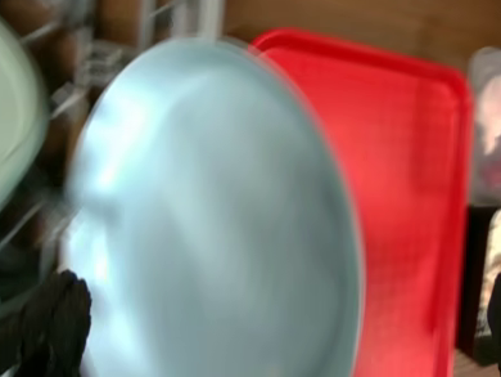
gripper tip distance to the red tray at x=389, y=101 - 34 cm
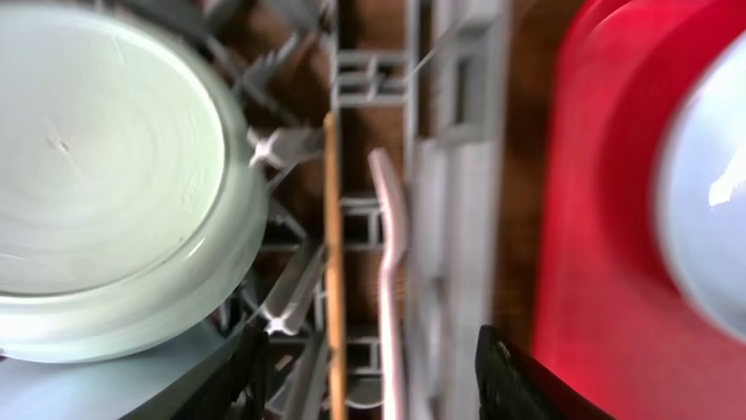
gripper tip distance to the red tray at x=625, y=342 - 19 cm
